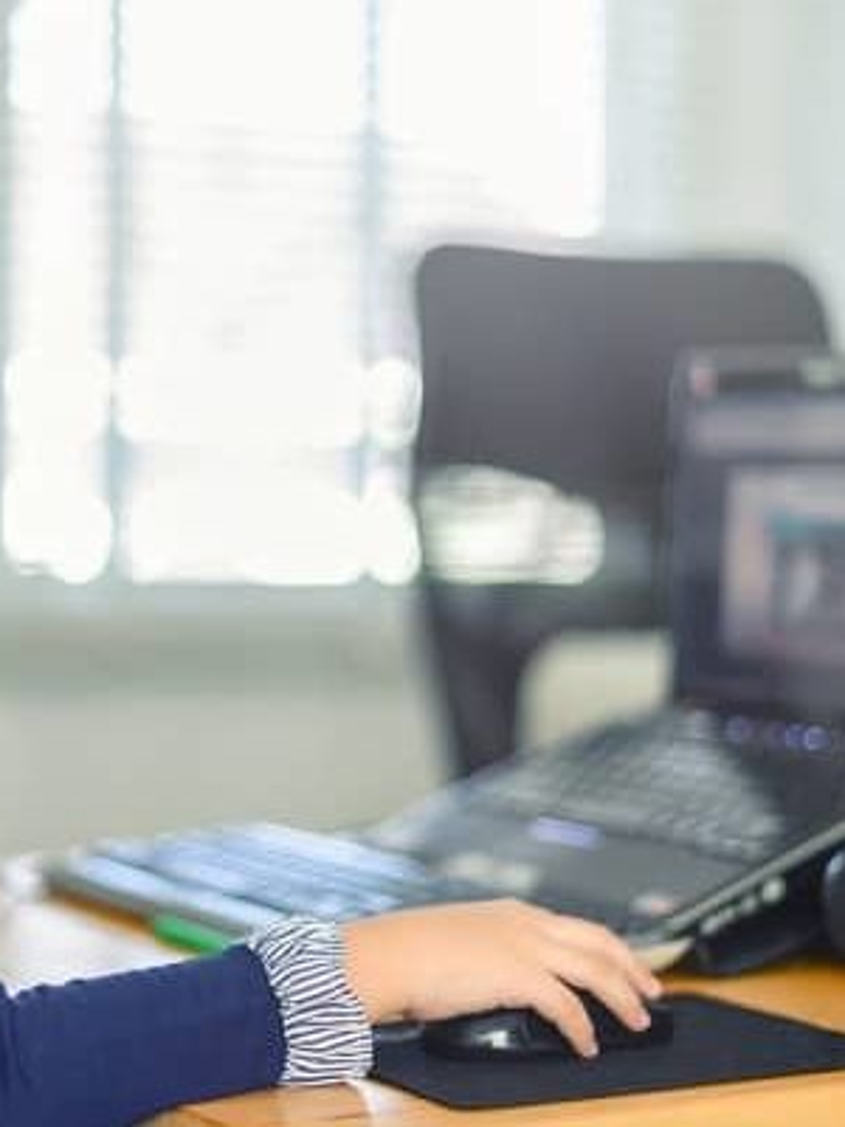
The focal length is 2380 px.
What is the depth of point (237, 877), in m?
1.392
